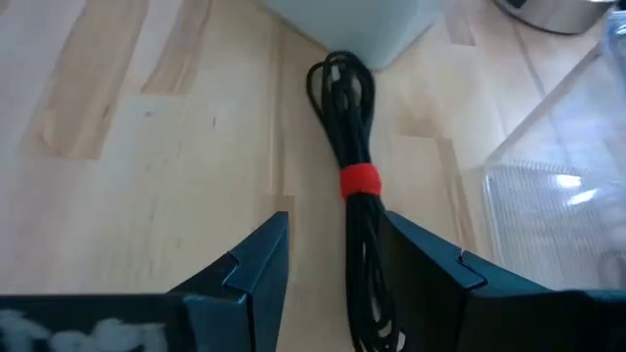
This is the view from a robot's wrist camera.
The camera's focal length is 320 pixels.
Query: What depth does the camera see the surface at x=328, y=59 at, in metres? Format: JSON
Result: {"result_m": 0.220}
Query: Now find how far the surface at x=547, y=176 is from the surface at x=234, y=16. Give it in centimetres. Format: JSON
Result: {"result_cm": 25.5}
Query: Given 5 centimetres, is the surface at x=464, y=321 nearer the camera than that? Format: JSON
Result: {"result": false}
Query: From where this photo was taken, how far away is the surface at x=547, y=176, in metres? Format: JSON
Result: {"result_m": 0.220}
